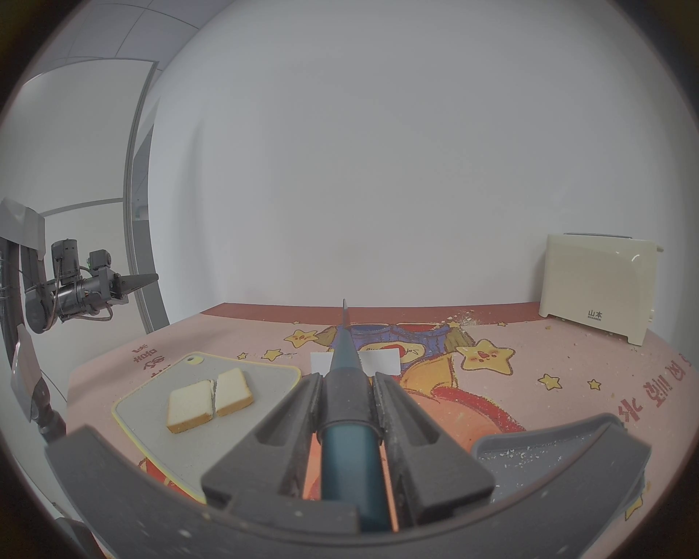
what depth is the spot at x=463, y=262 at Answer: ~37.6 centimeters
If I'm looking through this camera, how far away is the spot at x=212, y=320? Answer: ~47.6 centimeters
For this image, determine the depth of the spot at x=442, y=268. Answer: ~39.4 centimeters
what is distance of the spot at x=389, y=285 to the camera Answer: ~44.2 centimeters
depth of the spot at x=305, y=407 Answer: ~6.3 centimeters
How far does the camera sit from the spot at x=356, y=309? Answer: ~46.7 centimeters
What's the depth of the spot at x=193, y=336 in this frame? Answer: ~37.8 centimeters
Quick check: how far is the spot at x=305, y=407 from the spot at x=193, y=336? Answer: ~49.6 centimeters
